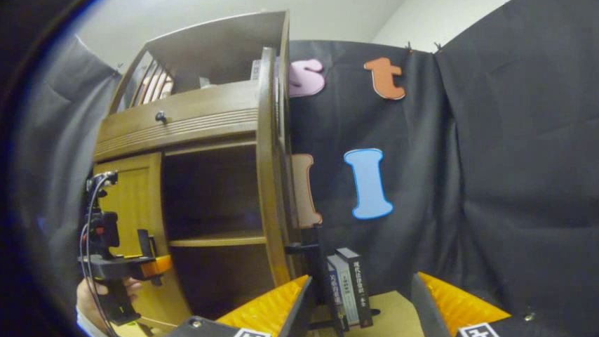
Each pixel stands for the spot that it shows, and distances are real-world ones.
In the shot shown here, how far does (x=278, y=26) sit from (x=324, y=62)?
0.379 m

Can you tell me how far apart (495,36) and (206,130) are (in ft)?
4.001

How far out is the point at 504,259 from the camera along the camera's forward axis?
0.486m

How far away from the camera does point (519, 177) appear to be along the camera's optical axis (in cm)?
49.1

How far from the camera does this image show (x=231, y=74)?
3.190 ft

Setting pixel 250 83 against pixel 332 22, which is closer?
pixel 250 83

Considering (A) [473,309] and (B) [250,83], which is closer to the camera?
(A) [473,309]

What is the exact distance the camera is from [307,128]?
0.921 metres

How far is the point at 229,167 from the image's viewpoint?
76.3cm

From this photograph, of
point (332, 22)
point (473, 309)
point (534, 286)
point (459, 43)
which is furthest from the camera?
point (332, 22)

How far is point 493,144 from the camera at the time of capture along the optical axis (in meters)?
0.625

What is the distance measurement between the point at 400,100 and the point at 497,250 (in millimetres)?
879

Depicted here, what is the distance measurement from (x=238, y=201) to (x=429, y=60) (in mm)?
1341

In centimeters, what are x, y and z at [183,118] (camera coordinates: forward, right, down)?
(47.0, -28.2, -13.4)

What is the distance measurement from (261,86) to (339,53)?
1081 mm

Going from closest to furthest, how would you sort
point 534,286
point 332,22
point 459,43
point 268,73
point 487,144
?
point 268,73, point 534,286, point 487,144, point 459,43, point 332,22

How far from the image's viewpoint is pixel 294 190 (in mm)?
859

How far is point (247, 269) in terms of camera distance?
28.38 inches

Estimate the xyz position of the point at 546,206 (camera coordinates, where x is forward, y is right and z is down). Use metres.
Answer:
(0.365, 0.750, 0.119)

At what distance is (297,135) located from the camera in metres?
0.914

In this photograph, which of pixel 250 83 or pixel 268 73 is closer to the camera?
pixel 268 73

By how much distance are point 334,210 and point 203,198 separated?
496 millimetres

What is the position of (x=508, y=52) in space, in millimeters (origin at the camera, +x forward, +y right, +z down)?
(507, 805, -608)
